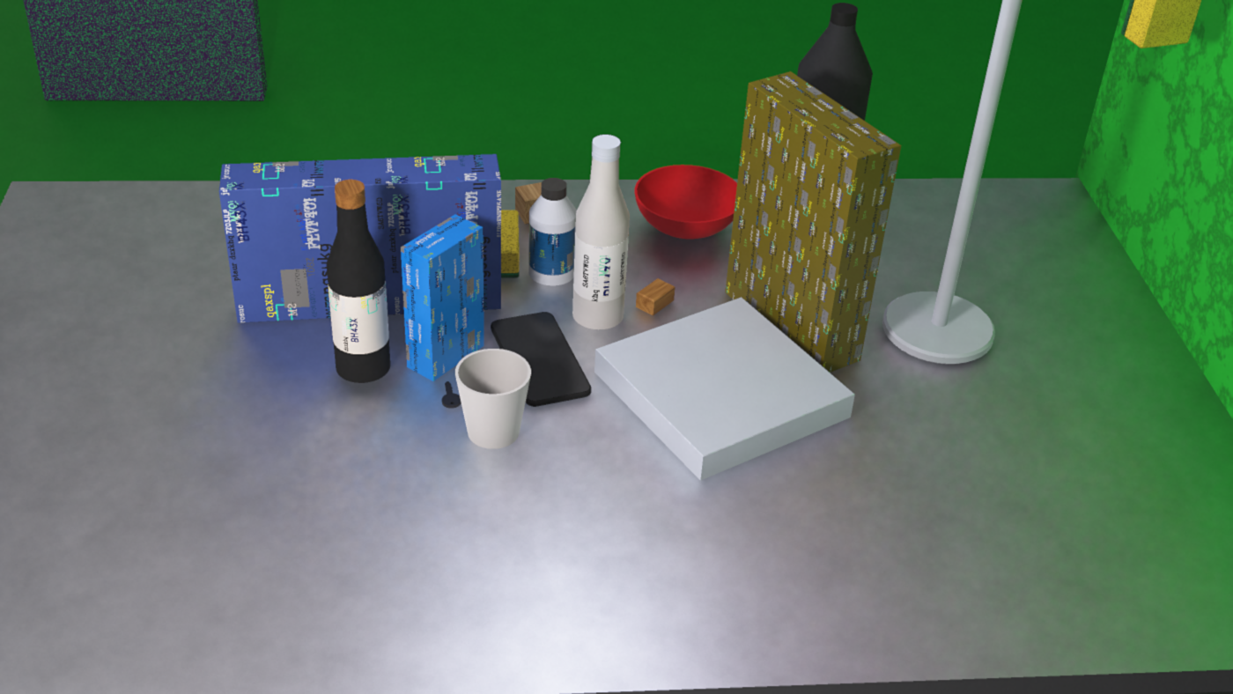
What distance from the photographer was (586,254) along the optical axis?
1628 mm

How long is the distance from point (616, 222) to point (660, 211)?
28.8 cm

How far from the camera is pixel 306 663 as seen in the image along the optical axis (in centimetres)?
128.1

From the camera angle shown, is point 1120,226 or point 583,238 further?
point 1120,226

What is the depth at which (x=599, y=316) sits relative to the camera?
1.68 metres

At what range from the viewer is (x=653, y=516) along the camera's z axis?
4.747 ft

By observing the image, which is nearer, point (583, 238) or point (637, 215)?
point (583, 238)

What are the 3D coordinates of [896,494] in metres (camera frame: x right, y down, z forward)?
(0.286, 0.151, 1.488)

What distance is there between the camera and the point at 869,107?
3.67 metres

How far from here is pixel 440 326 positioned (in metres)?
1.56

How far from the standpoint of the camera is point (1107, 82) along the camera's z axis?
191.8cm

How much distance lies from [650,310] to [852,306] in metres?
0.25

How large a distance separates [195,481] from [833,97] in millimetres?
833

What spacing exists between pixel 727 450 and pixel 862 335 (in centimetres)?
25.0

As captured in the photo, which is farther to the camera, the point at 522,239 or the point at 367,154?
the point at 367,154

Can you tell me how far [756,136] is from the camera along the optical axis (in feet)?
5.26

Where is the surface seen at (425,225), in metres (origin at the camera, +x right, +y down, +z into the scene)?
(-0.212, -0.136, 1.622)
